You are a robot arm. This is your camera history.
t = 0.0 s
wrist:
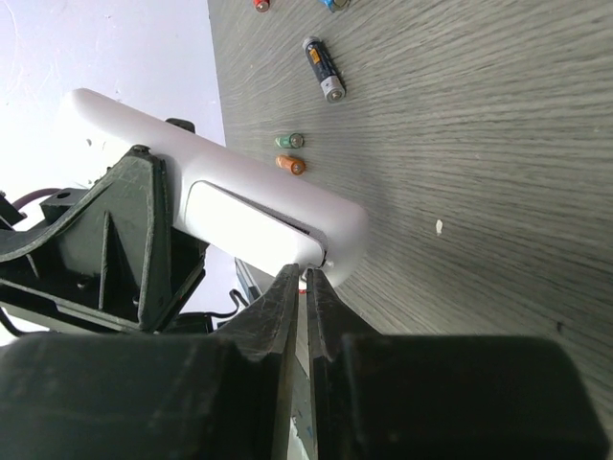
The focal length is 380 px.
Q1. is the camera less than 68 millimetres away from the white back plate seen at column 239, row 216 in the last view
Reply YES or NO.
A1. NO

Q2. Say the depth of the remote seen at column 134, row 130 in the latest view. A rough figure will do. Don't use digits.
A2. one hundred fifty-three millimetres

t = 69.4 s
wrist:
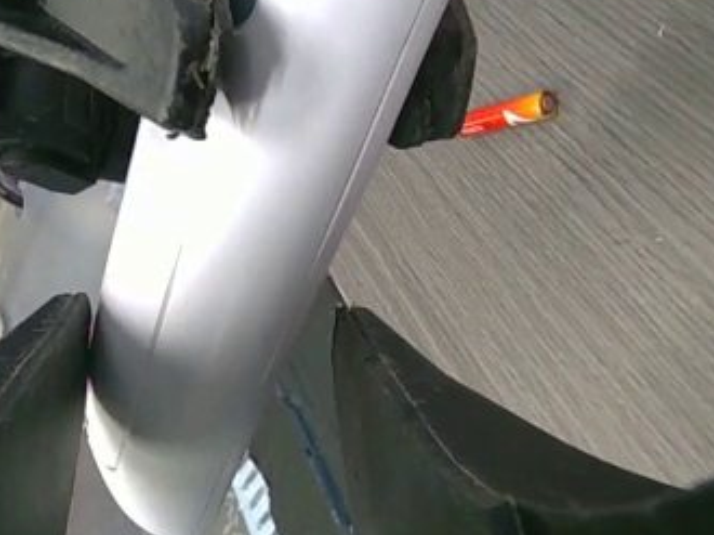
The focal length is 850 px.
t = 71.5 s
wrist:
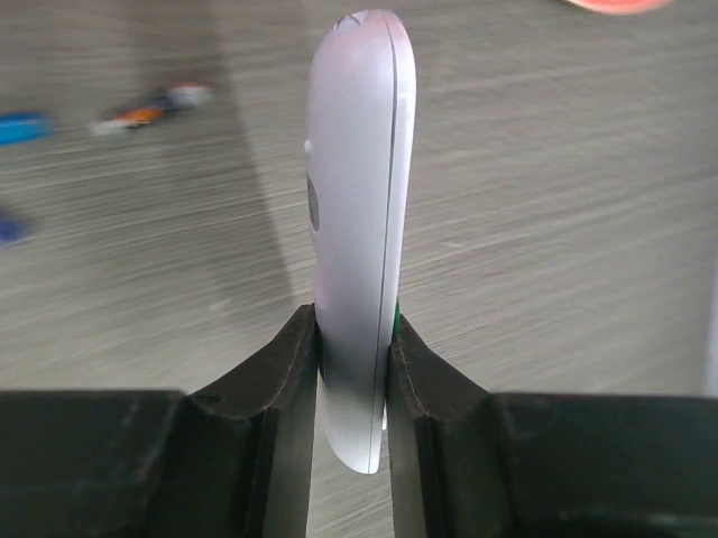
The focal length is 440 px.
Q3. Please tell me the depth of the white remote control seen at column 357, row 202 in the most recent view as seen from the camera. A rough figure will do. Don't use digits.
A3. ninety-one millimetres

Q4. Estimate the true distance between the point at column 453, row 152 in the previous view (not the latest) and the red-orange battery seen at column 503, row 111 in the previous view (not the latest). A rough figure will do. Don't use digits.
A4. thirty-seven millimetres

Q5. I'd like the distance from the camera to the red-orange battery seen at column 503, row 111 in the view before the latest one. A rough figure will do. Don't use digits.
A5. three hundred twenty-five millimetres

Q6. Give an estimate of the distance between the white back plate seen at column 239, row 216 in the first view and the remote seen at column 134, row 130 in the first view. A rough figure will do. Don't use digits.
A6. fifty-six millimetres

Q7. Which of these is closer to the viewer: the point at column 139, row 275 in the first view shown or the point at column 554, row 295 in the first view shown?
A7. the point at column 554, row 295 in the first view shown

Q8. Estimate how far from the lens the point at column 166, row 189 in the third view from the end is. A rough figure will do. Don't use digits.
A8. one hundred fifty millimetres

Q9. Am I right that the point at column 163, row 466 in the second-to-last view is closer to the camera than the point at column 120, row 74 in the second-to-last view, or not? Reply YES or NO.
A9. NO

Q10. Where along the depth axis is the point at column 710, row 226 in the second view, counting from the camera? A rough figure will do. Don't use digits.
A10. two hundred seventy-two millimetres

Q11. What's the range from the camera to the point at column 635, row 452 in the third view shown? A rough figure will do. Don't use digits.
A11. thirty-two millimetres

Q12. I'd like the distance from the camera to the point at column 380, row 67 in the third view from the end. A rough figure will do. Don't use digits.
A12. one hundred forty-nine millimetres

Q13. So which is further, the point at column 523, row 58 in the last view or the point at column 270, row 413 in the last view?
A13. the point at column 523, row 58 in the last view

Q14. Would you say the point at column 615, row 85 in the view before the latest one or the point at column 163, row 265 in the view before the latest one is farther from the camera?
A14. the point at column 615, row 85 in the view before the latest one

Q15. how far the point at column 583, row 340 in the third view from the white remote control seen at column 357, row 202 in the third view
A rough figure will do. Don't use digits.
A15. two hundred eighty millimetres

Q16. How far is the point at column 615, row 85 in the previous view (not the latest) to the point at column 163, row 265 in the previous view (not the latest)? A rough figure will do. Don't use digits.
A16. two hundred twenty-eight millimetres

